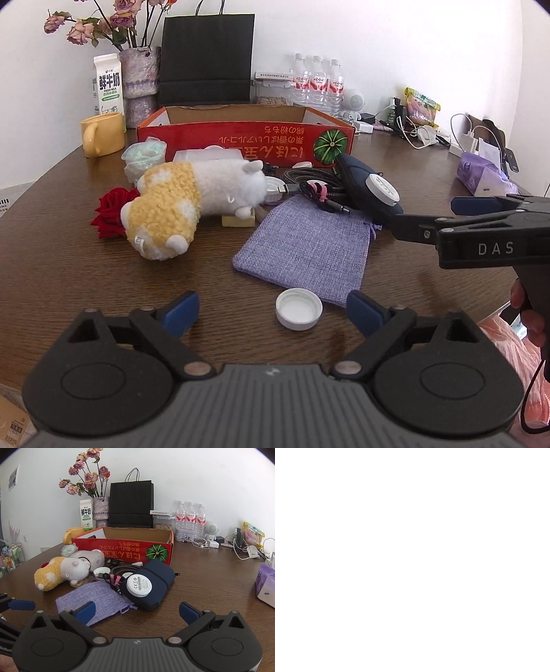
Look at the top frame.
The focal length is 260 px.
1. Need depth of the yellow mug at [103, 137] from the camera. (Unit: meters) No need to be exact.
roughly 0.40 meters
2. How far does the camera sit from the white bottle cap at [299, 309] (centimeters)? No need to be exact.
roughly 16 centimeters
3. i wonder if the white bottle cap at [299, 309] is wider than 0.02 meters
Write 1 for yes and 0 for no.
1
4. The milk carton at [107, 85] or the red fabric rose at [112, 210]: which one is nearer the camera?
the red fabric rose
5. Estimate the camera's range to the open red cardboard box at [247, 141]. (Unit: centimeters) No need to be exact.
roughly 34 centimeters
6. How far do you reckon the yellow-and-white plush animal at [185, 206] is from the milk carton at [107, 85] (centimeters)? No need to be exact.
roughly 58 centimeters
